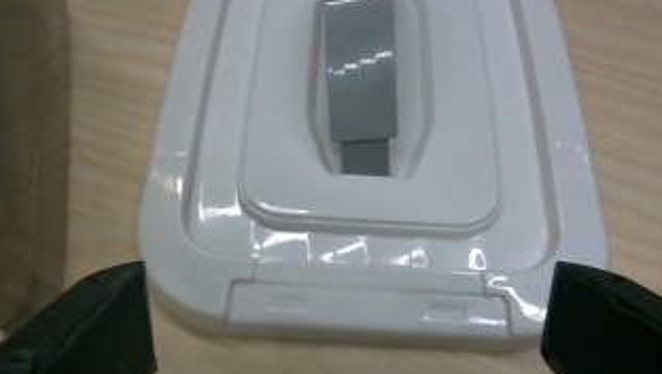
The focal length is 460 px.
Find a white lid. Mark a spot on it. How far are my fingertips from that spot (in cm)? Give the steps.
Where the fingertips would meet: pixel (343, 277), depth ≈ 11.2 cm
White lid: pixel (406, 256), depth ≈ 16.5 cm
Forward = object depth - fingertip depth = 16.5 - 11.2 = 5.3 cm
Right of the fingertips ≈ 2.7 cm
Down from the fingertips ≈ -0.5 cm
Straight-line distance = √(forward² + right² + down²) = √(5.3² + 2.7² + (-0.5)²) = 6.0 cm
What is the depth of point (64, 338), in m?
0.065
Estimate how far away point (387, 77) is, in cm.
16.8
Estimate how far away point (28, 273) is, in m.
0.170
